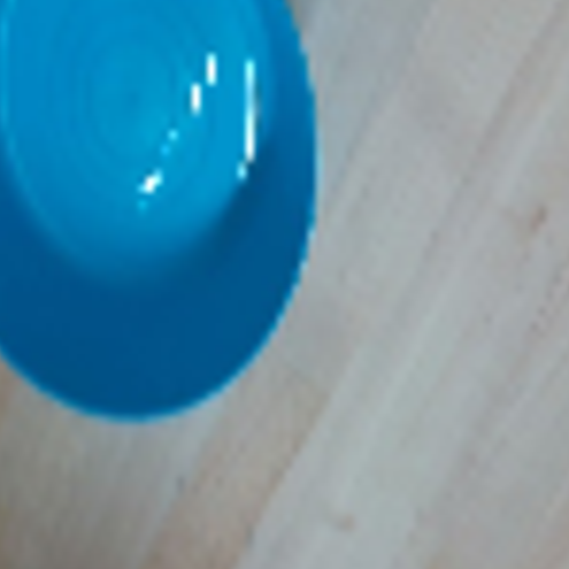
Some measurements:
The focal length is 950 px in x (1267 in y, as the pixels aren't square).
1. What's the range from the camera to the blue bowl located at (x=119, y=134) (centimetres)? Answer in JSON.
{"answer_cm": 33.9}
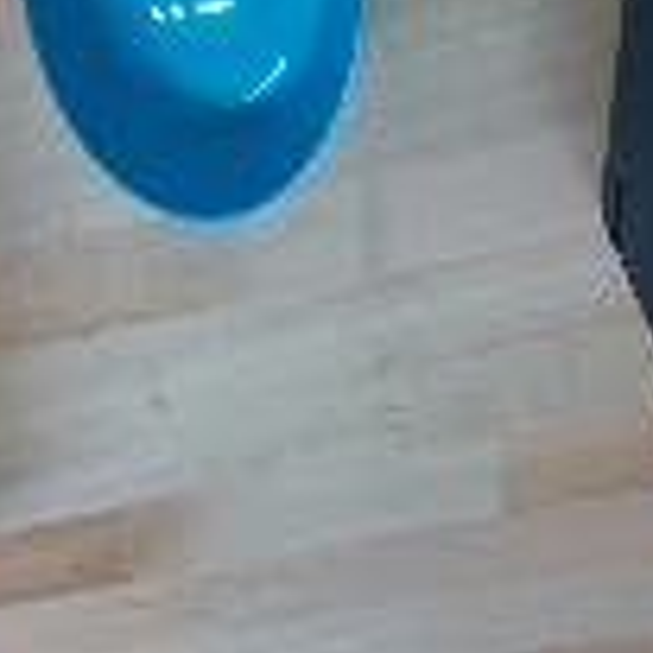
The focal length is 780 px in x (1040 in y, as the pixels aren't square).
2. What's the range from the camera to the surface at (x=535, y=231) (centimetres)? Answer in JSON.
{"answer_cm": 35.4}
